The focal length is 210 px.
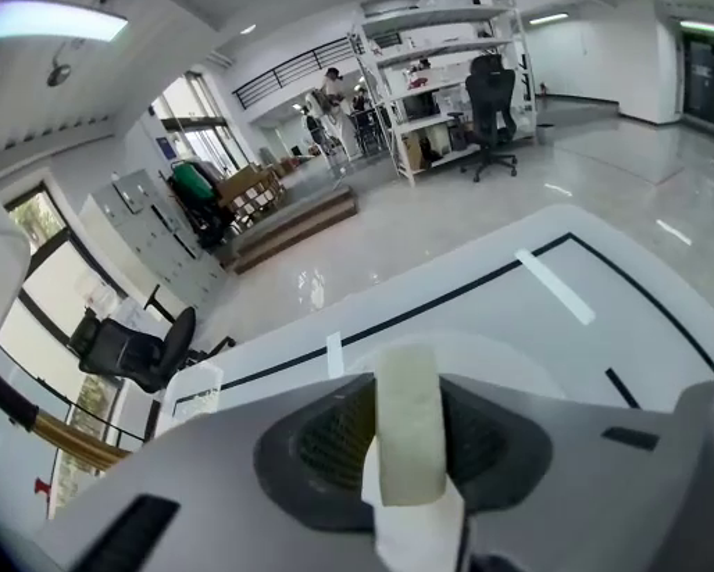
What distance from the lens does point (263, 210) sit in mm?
3360

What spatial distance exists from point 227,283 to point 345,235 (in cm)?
176.6

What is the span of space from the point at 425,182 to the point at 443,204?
2.230ft

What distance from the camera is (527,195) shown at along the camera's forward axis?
1.450 metres

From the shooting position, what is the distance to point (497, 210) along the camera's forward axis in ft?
4.857

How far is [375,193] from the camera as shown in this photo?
8.684 feet

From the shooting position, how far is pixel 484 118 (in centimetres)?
139.3

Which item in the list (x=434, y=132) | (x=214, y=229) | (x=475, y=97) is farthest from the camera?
(x=214, y=229)

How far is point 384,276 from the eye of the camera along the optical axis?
1.544m

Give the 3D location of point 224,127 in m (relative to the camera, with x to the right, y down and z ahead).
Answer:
(-3.962, -4.392, 4.756)

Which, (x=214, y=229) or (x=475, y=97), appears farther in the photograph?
(x=214, y=229)

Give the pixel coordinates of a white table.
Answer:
[500,324]

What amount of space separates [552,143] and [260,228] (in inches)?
178.49

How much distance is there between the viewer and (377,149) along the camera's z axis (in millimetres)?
3454

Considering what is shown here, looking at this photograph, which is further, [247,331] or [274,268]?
[274,268]

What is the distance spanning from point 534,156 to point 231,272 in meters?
4.428

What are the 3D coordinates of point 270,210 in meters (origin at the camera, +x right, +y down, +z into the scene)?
(-1.442, -1.211, 3.284)

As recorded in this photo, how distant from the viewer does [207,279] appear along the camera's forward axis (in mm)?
2540
